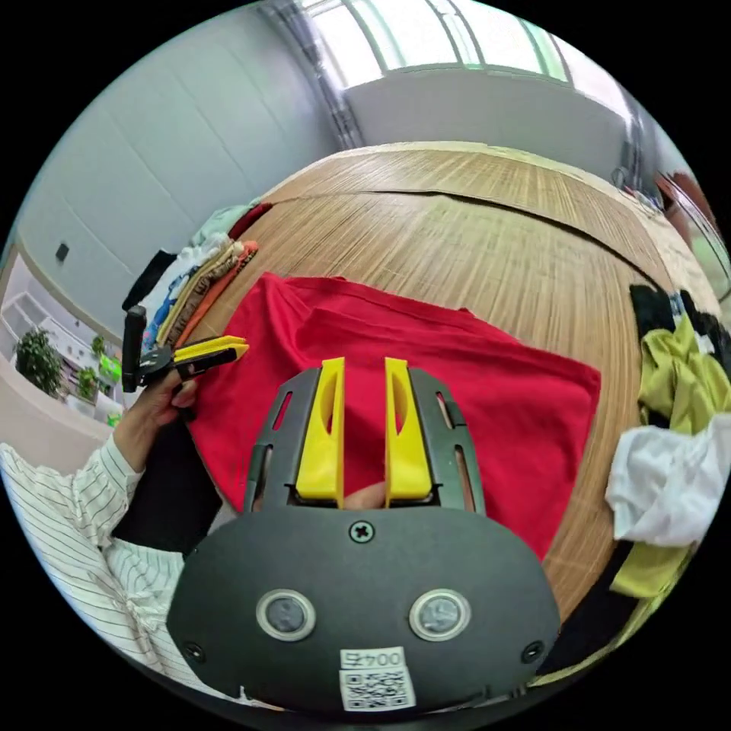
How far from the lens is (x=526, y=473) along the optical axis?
0.541 feet

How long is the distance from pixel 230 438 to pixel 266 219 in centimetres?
82.2

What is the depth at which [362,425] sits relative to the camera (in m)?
0.223

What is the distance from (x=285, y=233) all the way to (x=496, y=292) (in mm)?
580

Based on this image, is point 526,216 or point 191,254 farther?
point 191,254

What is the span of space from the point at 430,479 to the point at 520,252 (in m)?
0.416

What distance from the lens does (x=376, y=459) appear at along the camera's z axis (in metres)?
0.216

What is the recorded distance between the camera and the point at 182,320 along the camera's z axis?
421mm

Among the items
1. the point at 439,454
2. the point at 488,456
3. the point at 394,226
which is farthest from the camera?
the point at 394,226

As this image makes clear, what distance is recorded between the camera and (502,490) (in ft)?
0.539

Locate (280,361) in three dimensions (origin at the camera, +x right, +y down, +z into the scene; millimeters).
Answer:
(-127, -12, 294)

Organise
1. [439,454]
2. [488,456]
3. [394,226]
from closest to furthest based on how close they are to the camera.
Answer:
[439,454], [488,456], [394,226]

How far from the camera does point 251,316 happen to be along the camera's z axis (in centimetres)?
35.5

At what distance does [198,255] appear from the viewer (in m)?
0.458

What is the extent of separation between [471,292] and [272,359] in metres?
0.311

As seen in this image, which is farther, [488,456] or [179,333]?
[179,333]

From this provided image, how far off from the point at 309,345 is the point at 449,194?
51.7cm

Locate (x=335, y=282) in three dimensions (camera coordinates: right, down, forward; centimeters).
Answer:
(-5.2, -14.2, 32.6)

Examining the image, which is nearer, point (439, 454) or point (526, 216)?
point (439, 454)

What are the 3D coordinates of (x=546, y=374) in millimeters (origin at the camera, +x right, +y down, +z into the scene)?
(203, 5, 189)

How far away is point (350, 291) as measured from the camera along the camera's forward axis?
0.313 meters

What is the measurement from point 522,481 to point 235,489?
1.172 ft

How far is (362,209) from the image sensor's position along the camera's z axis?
1.508 feet
